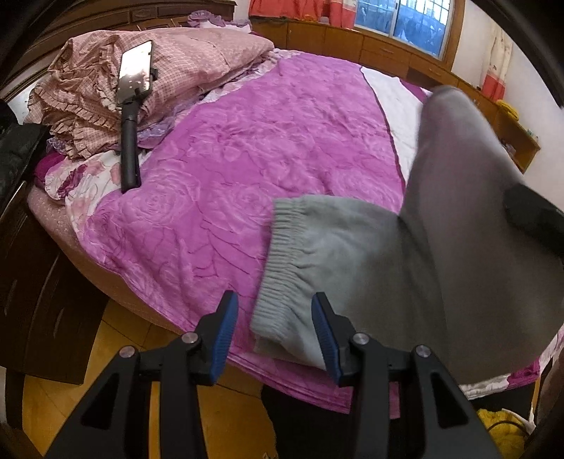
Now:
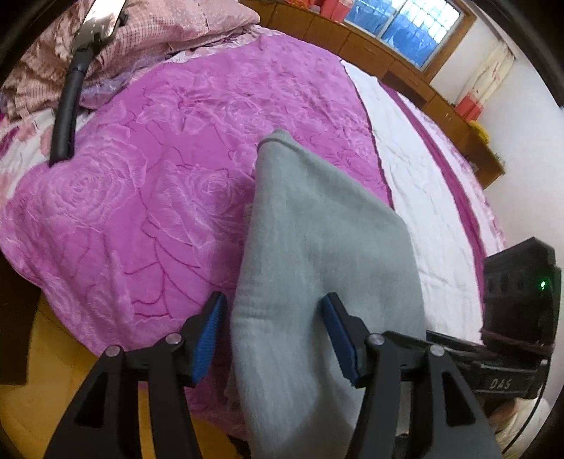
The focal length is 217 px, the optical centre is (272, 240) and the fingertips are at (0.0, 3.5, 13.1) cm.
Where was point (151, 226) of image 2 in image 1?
[205, 222]
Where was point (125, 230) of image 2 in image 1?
[188, 226]
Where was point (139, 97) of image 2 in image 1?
[185, 136]
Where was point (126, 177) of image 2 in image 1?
[185, 194]
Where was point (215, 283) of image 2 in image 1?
[250, 255]
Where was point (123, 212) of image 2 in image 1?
[186, 216]
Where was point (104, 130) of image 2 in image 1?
[163, 164]
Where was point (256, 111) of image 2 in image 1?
[281, 134]
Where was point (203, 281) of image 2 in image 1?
[241, 253]
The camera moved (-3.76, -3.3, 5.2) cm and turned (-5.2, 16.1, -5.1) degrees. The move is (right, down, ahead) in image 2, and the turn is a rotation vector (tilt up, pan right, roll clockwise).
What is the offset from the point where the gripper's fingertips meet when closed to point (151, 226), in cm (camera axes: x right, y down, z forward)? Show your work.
Same point in image 1: (205, 222)
Lens distortion: large, but it has little effect on this depth
With the camera's turn undone = (205, 222) rotated by (5.2, -16.1, 5.1) degrees = (131, 188)
Shift in y = 188 - 226 = -38 px
Pixels from centre = 188 - 240 = -52 px
Depth = (focal length * move down - pixels from centre * move ahead) / shift = (217 * (-3.3) - (-52) * 5.2) / (-38) = (-716.1 - (-270.4)) / (-38) = -445.7 / (-38) = 11.7 cm
Right of the camera ≈ -7.4 cm
Down from the camera ≈ -0.9 cm
Offset = (right, down, depth) - fingertips = (-7.4, -0.9, 11.7) - (0.0, 3.5, 13.1) = (-7.4, -4.4, -1.4) cm
Would closing now pinch that exact spot? no
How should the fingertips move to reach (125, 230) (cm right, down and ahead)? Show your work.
Same point in image 1: (188, 226)
Lens distortion: large, but it has little effect on this depth
With the camera's turn undone = (188, 226) rotated by (5.2, -16.1, 5.1) degrees = (108, 190)
Shift in y = 190 - 230 = -40 px
Pixels from centre = 190 - 240 = -50 px
Depth = (focal length * move down - pixels from centre * move ahead) / shift = (217 * (-3.3) - (-50) * 5.2) / (-40) = (-716.1 - (-260)) / (-40) = -456.1 / (-40) = 11.4 cm
Right of the camera ≈ -9.3 cm
Down from the camera ≈ -0.7 cm
Offset = (right, down, depth) - fingertips = (-9.3, -0.7, 11.4) - (0.0, 3.5, 13.1) = (-9.3, -4.2, -1.7) cm
Would closing now pinch that exact spot? no
